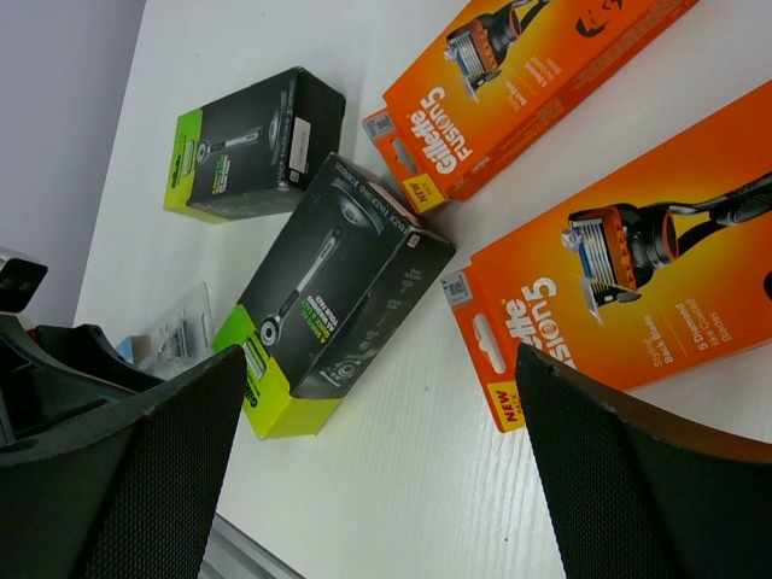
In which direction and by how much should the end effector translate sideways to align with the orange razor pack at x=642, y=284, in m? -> 0.124 metres to the right.
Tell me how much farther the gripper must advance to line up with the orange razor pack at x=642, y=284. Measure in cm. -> 6.3 centimetres.
